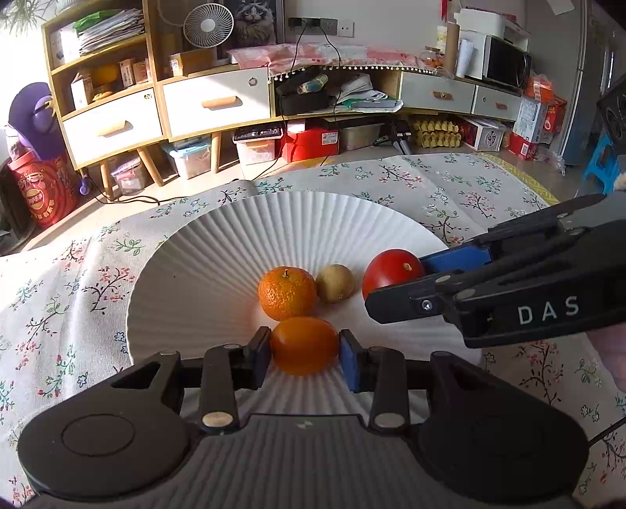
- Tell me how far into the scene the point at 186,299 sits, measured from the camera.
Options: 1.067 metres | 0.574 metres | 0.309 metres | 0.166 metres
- 0.166 metres
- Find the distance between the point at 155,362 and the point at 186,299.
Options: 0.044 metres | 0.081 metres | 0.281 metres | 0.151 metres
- 0.081 metres
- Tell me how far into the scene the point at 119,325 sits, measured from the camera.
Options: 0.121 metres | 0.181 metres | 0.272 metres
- 0.181 metres
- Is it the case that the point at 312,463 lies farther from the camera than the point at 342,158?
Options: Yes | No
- No
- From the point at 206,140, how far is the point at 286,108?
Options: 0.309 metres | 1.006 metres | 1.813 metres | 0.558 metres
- 0.309 metres
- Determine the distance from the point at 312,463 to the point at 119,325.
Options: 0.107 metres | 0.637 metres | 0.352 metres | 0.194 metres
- 0.194 metres
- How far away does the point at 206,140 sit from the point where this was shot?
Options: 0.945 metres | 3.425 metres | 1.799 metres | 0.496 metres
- 0.945 metres
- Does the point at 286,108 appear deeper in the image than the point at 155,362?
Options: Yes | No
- Yes
